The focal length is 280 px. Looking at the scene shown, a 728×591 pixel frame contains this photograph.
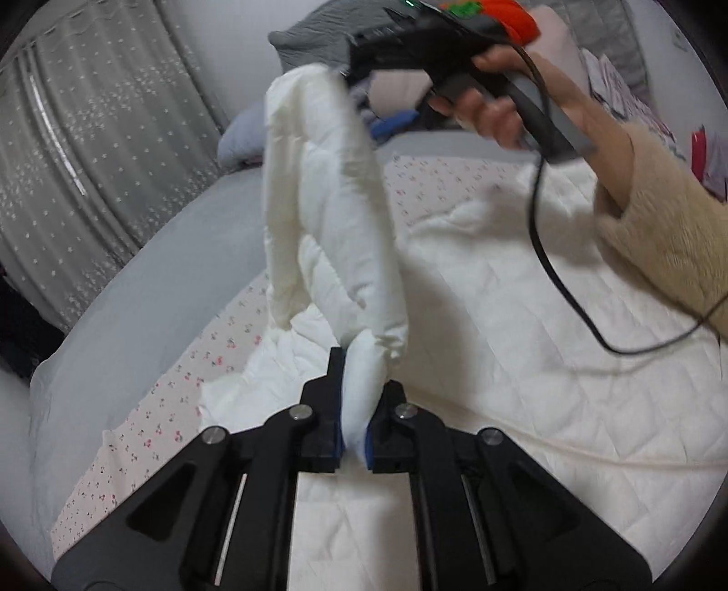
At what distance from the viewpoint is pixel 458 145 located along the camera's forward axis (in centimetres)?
50.3

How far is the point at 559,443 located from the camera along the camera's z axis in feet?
0.421

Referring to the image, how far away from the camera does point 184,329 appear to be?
0.383 m

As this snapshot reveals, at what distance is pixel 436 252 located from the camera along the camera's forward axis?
284mm

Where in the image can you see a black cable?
(542,255)

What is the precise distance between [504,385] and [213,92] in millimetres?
2282

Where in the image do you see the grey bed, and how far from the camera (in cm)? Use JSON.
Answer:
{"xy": [150, 273], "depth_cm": 61.9}

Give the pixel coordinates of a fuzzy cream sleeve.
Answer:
[669,227]

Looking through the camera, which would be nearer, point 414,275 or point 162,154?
point 414,275

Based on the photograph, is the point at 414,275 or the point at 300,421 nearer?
the point at 300,421

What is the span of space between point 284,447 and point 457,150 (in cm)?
57.8

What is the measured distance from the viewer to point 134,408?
0.297 metres

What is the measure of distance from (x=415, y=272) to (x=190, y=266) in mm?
488

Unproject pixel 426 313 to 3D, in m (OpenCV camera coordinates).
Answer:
(0.064, 0.019, 0.239)

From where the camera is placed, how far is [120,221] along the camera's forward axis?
1.300 m

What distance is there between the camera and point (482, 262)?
25.9 centimetres

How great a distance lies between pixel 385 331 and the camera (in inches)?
4.04

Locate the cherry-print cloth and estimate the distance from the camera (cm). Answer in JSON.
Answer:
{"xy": [155, 432], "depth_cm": 25.6}

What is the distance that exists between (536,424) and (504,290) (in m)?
0.125

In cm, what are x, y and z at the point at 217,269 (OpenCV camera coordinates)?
(-25.1, -4.1, 47.4)

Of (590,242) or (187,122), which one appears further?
(187,122)
